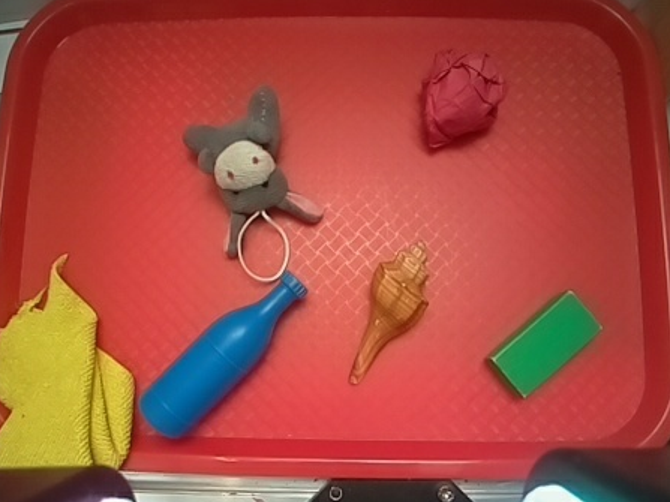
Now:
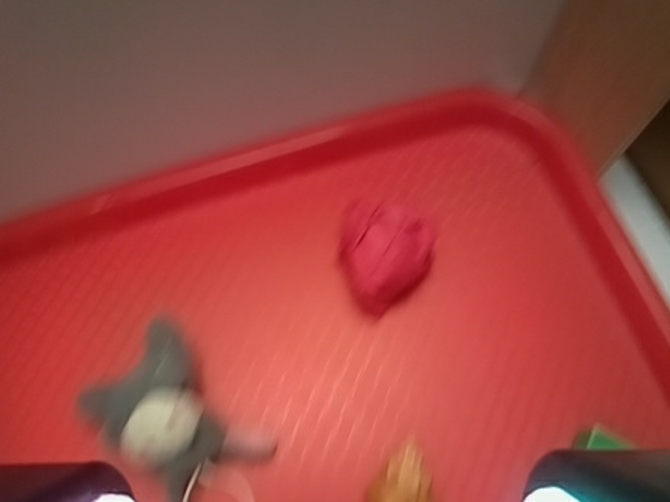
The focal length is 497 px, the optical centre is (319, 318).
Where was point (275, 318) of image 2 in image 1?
[354, 122]
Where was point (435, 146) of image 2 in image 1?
[538, 28]
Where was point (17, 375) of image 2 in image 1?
[146, 102]
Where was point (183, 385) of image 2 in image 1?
[266, 146]
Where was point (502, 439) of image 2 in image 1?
[494, 274]
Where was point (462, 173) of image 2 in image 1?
[551, 58]
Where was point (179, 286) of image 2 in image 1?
[288, 73]
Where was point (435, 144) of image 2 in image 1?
[538, 27]
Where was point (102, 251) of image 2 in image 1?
[237, 26]
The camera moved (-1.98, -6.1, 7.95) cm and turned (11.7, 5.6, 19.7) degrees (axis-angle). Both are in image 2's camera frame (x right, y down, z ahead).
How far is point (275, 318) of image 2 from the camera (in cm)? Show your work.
Match in image 1: (354, 122)
Lens distortion: small
With the camera's turn undone = (354, 122) rotated by (-11.7, -5.6, -19.7) degrees = (258, 237)
Shift in y = 237 − 318 = -81 px
Pixels from centre = 237 − 318 = -81 px
Depth = (focal length × move down − pixels from centre × move ahead) / shift = (497 × (-6.1) − (-81) × 7.95) / (-81) = (-3031.7 − (-643.95)) / (-81) = -2387.75 / (-81) = 29.5 cm
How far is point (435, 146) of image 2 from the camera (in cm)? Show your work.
Match in image 1: (538, 28)
Lens distortion: too large to triangulate
Depth by eye ≈ 32.5 cm
